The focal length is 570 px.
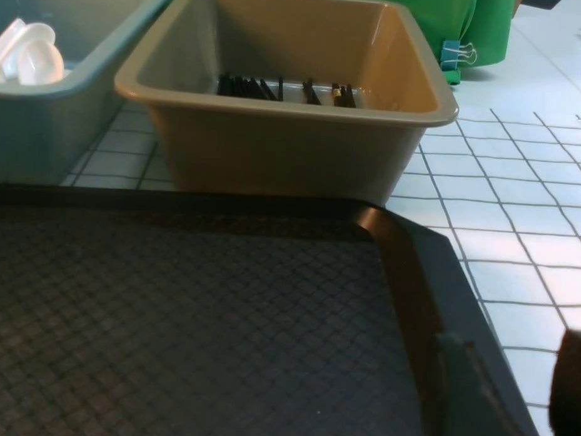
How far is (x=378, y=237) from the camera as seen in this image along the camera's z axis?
1.271 ft

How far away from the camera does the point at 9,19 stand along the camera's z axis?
1.980 feet

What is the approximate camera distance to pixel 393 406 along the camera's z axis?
274 millimetres

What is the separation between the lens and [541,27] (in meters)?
0.908

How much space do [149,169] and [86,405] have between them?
9.15 inches

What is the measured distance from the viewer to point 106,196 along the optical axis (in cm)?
40.1

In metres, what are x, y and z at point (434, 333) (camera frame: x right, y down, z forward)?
(0.076, 0.061, 0.297)

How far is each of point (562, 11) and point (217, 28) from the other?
707mm

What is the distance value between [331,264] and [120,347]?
0.136m

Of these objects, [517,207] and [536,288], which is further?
[517,207]

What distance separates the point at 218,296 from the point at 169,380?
6.3 cm

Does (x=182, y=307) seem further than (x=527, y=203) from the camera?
No

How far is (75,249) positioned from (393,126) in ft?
0.706

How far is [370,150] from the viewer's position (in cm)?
39.1

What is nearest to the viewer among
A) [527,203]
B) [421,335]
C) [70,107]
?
[421,335]

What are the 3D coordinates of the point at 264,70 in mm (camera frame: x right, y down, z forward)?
(-29, -161, 624)

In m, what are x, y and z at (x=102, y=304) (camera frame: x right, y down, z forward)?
(-0.105, 0.048, 0.321)

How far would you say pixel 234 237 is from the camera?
37.8 cm

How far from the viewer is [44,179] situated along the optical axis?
1.399 feet

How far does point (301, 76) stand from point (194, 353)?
0.405 m

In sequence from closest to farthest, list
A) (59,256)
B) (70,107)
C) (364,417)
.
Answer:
(364,417) → (59,256) → (70,107)

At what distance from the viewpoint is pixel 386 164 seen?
1.326ft

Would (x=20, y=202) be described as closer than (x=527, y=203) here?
Yes
